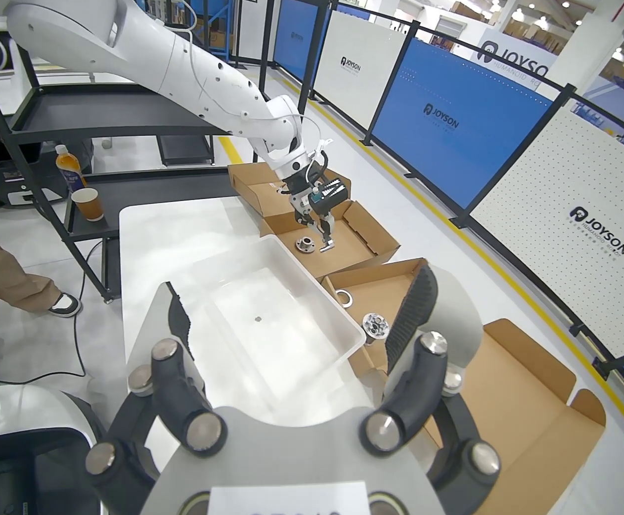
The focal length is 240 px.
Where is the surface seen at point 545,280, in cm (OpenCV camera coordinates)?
(155.0, 16.1, 154.2)

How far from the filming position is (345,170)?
2.065 m

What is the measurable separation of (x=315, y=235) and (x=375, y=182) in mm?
1572

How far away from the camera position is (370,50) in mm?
2169

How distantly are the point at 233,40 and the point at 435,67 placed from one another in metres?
2.587

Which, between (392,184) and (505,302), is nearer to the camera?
(505,302)

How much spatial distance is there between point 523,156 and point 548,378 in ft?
5.259

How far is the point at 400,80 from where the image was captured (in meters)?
2.008

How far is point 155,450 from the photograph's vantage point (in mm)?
314

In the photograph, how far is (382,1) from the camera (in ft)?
8.195

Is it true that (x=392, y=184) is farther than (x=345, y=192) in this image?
Yes

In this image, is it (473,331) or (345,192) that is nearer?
(473,331)

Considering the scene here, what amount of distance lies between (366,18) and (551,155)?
2230 millimetres

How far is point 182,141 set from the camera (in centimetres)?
163.9

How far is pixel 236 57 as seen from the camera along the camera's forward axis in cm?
299.0

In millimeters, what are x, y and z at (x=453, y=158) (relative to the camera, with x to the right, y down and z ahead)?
(1097, -753, 1831)

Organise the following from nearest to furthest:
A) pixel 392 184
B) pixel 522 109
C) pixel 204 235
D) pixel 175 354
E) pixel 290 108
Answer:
pixel 175 354, pixel 290 108, pixel 204 235, pixel 522 109, pixel 392 184

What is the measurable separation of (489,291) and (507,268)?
0.359 m

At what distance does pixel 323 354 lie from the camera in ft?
1.531

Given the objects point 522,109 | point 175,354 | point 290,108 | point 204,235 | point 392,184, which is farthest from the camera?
point 392,184

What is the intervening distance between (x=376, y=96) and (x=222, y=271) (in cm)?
248.2

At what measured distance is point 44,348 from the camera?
0.826m

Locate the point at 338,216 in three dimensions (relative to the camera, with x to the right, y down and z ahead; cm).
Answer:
(7.9, -11.8, 74.0)
